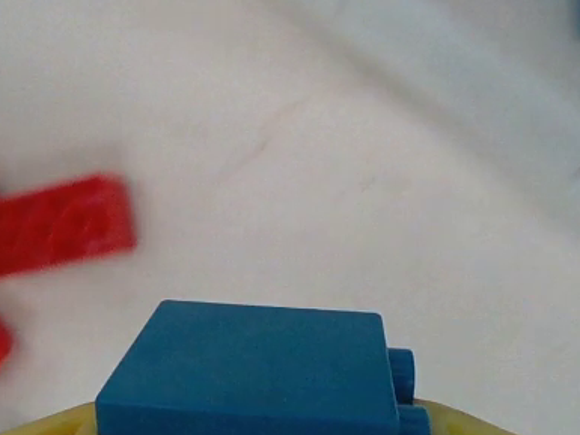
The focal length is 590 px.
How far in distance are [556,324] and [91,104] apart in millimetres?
202

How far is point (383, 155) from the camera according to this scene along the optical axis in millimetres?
226

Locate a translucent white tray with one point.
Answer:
(484,27)

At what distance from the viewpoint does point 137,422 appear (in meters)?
0.075

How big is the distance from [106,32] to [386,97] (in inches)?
4.78

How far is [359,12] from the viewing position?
0.190 m

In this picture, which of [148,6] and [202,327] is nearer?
[202,327]

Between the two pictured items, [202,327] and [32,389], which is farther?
[32,389]

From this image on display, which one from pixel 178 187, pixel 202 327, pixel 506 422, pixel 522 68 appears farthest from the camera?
pixel 178 187

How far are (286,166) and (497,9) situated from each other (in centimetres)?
9.4

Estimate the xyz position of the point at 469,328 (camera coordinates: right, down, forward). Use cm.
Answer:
(6.5, 4.1, 21.9)

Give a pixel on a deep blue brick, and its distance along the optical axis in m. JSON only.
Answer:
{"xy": [243, 417], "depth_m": 0.074}

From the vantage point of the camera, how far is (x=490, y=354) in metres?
0.217

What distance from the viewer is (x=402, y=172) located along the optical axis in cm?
22.4

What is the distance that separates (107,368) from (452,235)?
0.492 ft

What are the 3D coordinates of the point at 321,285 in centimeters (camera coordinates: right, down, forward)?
(1.2, 2.6, 22.9)

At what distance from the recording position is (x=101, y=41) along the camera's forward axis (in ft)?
0.815

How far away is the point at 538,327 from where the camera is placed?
0.703 feet

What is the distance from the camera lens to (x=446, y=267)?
221 mm
